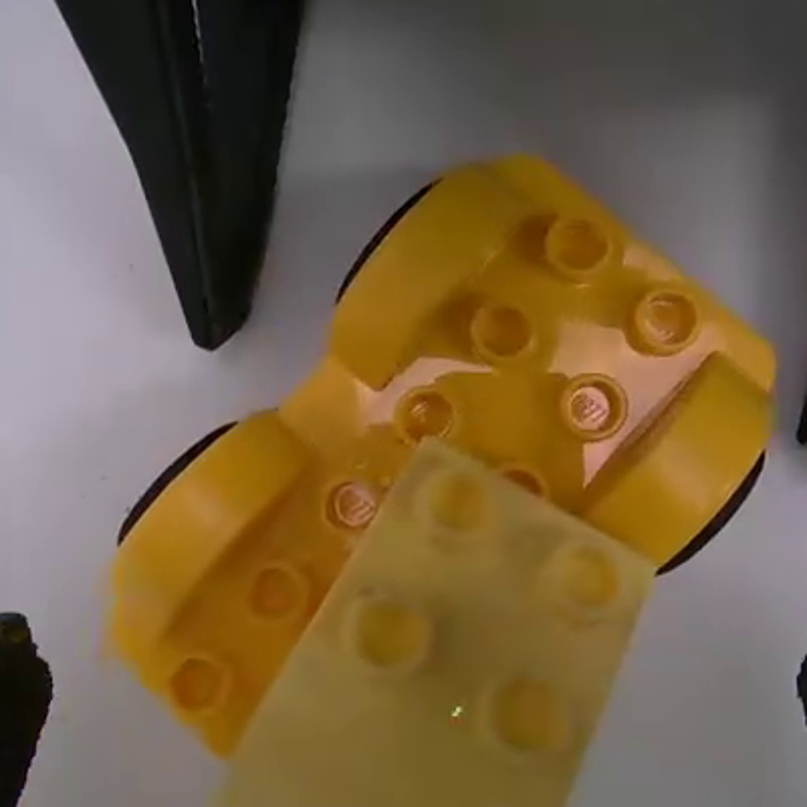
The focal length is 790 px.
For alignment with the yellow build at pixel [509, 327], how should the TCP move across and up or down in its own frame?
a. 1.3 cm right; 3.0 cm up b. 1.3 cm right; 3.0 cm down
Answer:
a. 1.3 cm right; 3.0 cm up
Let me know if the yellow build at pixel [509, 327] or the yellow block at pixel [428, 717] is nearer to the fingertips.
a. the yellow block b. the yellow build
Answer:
a. the yellow block
